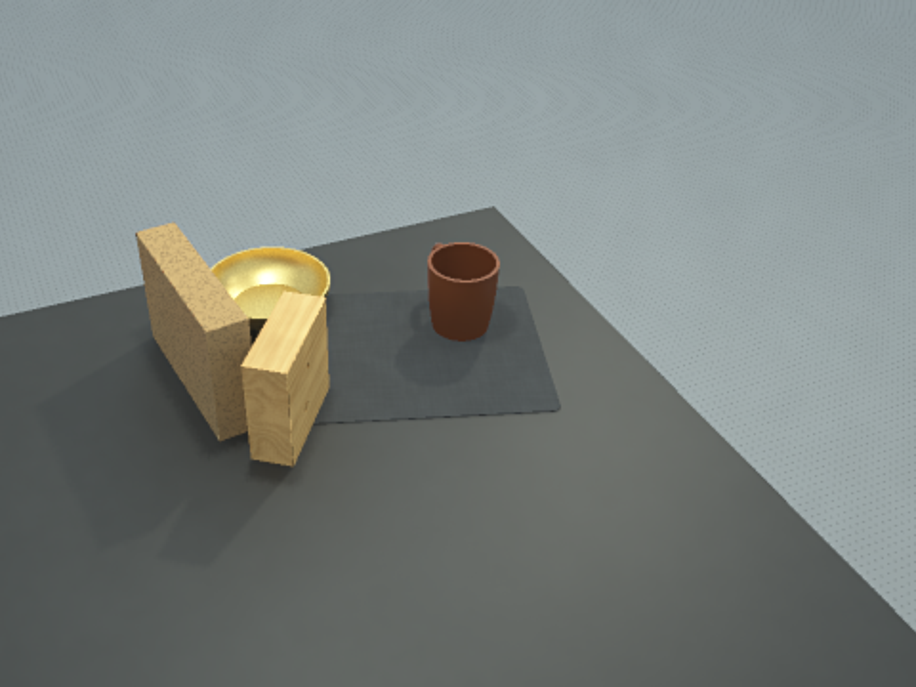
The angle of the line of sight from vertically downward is 52°.
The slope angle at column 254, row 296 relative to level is 1°.
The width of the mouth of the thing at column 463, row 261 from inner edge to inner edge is 7 centimetres.
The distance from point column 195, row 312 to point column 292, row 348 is 9 centimetres.
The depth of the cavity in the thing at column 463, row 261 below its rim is 8 centimetres.
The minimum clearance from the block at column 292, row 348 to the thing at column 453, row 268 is 14 centimetres.
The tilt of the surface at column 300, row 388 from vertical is 0°.
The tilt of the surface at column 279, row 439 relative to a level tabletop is 90°.
